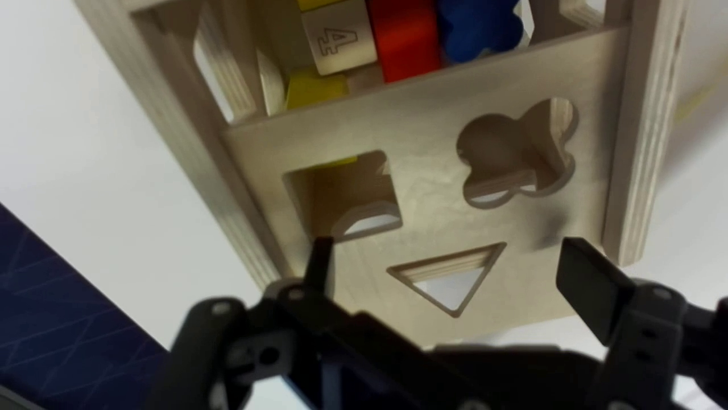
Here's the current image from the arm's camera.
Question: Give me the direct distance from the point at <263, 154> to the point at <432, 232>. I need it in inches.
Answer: 2.7

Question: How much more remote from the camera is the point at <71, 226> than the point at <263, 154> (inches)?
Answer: 6.3

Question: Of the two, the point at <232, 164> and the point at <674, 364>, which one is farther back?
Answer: point at <232, 164>

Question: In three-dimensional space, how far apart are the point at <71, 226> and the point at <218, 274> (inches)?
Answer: 4.2

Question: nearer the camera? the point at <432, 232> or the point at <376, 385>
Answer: point at <376, 385>

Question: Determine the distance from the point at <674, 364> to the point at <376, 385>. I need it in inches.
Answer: 2.3

